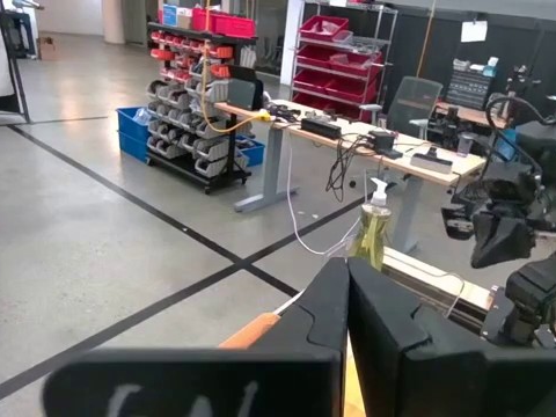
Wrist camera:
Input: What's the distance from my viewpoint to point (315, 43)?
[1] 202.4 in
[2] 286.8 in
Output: [1]
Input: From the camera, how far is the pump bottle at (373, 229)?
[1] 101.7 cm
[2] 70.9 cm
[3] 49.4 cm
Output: [2]
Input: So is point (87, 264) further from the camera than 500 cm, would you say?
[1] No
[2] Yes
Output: [1]
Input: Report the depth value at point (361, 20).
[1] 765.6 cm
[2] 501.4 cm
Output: [2]
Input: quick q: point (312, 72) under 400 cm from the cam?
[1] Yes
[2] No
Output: [2]
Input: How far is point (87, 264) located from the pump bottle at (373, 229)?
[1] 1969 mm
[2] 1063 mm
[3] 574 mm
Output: [1]
